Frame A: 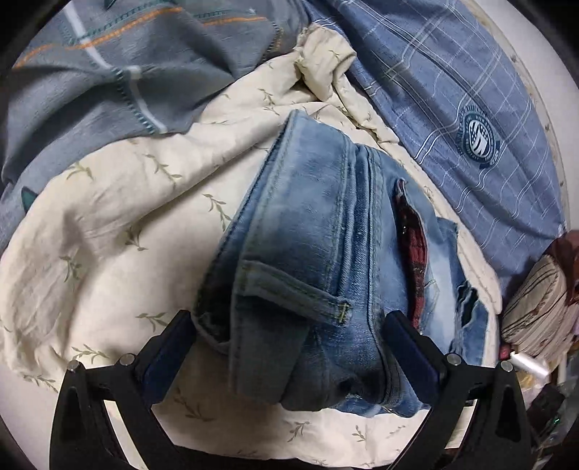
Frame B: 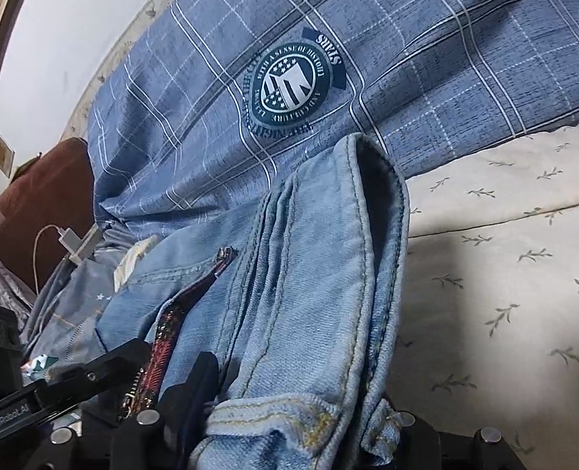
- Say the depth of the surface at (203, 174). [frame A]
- ~12.1 cm
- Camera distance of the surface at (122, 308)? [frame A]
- ~8.9 cm
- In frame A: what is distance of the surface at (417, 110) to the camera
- ~30.9 cm
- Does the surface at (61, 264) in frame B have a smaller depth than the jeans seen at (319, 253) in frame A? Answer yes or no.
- no
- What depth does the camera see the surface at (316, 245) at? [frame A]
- ~9.9 cm
